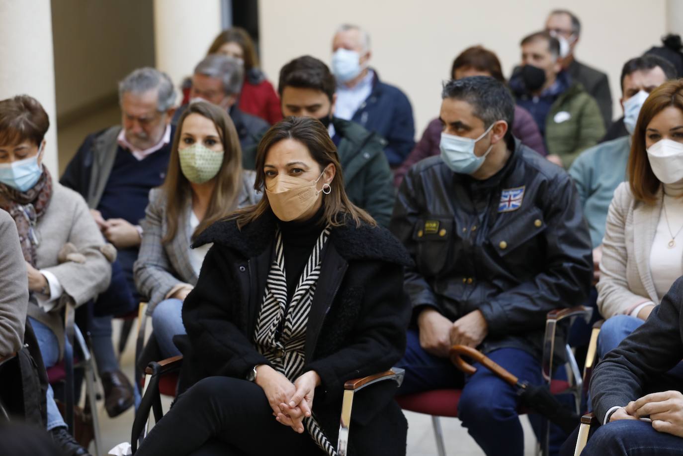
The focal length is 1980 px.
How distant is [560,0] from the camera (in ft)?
54.4

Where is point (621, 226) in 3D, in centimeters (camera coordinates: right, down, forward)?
(110, -1, 779)

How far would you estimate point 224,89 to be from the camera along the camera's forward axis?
11.5m

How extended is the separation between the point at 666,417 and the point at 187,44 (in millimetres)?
9698

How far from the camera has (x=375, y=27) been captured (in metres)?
17.7

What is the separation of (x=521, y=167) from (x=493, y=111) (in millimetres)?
261

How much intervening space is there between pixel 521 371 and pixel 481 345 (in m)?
0.39

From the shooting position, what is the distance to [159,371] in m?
6.79

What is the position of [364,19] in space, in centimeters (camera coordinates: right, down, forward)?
(20, -187, 1780)

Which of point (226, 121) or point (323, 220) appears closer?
point (323, 220)

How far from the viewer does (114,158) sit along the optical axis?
425 inches

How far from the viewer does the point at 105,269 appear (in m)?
8.55

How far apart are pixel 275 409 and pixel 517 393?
152cm

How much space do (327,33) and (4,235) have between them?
11.4 meters

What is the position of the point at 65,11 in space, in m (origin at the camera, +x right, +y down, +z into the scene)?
(-3.18, -2.49, 22.83)

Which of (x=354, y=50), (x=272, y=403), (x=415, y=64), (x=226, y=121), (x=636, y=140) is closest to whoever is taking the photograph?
(x=272, y=403)

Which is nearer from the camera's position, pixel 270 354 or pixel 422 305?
pixel 270 354

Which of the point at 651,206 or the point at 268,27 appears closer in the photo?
the point at 651,206

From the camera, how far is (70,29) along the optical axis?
76.2 feet

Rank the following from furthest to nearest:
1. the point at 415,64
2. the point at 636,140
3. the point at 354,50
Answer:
the point at 415,64 > the point at 354,50 > the point at 636,140

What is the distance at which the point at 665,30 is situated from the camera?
1473 cm

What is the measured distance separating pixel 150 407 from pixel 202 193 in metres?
2.40

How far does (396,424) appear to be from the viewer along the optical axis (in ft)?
21.9
